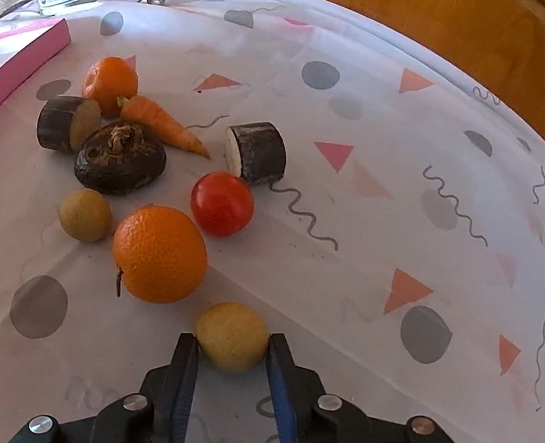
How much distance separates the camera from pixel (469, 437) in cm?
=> 11.0 centimeters.
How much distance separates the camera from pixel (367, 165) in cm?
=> 19.7 centimeters.
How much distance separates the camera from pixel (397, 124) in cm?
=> 22.3 centimeters.
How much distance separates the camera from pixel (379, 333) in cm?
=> 13.6 centimeters.
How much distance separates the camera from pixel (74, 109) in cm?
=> 14.1 centimeters.
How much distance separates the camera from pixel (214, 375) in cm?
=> 11.4 centimeters.
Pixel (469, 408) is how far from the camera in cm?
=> 11.9 centimeters.
